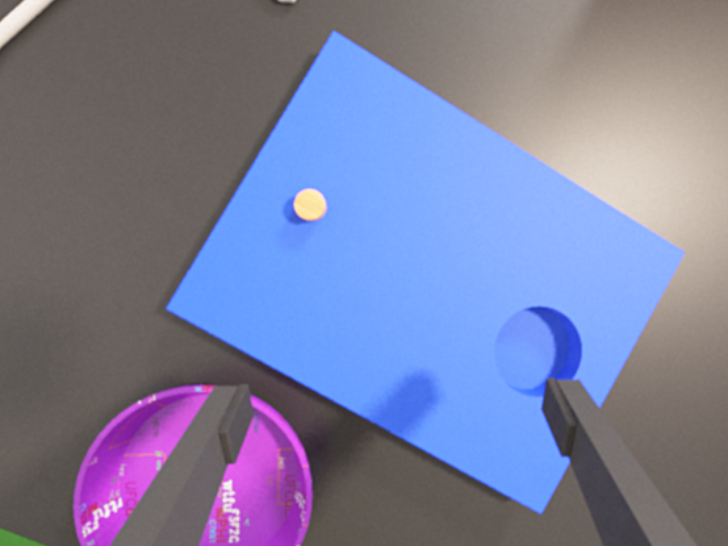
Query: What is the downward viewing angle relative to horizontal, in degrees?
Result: 88°
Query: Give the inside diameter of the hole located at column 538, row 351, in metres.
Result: 0.036 meters
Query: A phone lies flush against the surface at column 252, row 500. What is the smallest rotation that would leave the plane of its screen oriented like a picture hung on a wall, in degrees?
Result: 90°
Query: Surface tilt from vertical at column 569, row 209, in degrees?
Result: 90°
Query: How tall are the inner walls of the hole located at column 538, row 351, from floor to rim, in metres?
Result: 0.011 meters
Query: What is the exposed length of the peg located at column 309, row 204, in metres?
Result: 0.008 meters
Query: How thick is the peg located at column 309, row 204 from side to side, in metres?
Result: 0.011 meters
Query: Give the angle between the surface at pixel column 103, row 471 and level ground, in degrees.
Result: 68°
